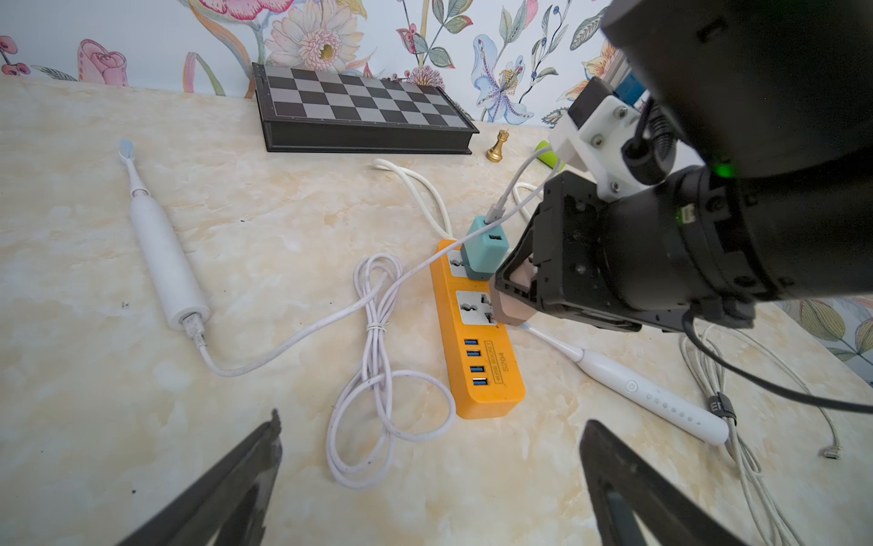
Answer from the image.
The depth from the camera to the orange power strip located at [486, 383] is 229mm.
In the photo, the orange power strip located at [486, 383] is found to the right of the gripper.
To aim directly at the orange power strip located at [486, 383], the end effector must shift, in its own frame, down.
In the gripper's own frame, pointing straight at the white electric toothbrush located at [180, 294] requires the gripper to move down.
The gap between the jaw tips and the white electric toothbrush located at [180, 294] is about 226mm.
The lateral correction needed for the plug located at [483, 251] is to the right.
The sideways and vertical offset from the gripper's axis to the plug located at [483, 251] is 44mm to the right and 21mm down.
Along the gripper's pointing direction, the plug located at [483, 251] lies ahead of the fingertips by 180mm.
